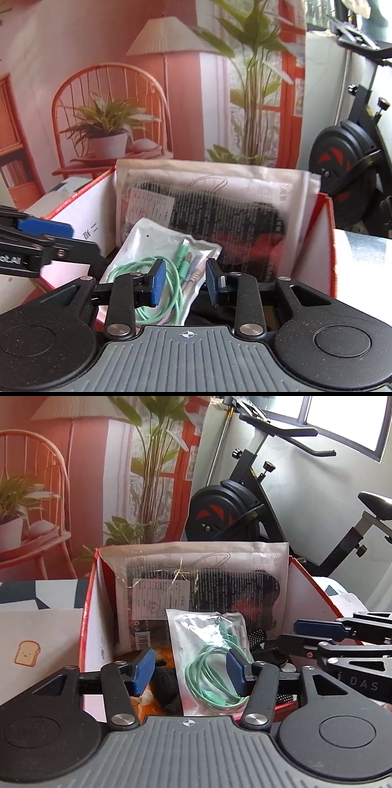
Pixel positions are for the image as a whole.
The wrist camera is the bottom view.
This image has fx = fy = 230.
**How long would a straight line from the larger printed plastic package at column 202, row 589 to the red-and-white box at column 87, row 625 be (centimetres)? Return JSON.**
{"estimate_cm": 15.6}

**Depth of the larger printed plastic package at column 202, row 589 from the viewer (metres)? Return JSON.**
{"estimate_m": 0.290}

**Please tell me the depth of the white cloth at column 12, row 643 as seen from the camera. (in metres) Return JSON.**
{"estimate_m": 0.260}

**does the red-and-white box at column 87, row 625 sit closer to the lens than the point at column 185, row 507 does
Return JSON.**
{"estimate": true}

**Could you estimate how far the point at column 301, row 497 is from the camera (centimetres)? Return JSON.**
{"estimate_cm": 104.9}

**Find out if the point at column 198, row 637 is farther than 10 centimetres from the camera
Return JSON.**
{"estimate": true}

